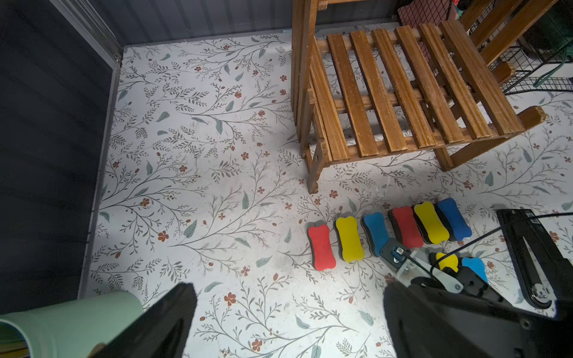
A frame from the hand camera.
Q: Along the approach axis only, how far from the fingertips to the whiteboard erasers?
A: 20.6 cm forward.
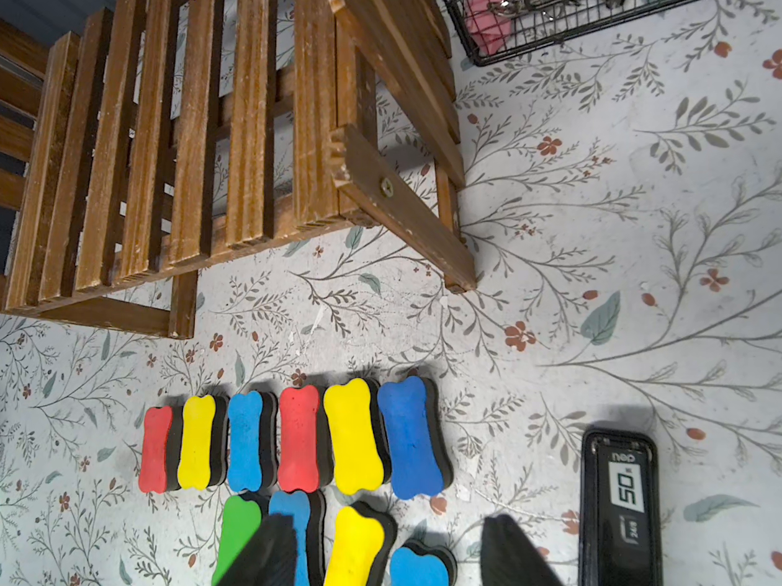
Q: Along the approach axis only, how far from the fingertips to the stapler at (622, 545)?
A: 6.4 cm forward.
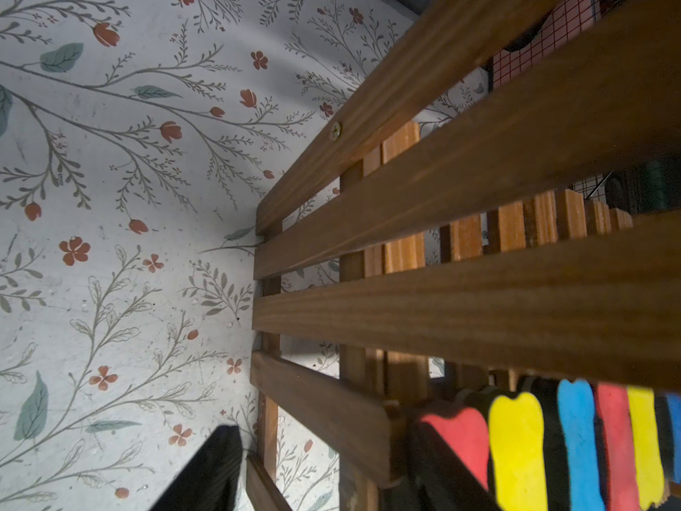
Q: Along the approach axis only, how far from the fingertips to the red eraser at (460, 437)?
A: 0.7 cm forward.
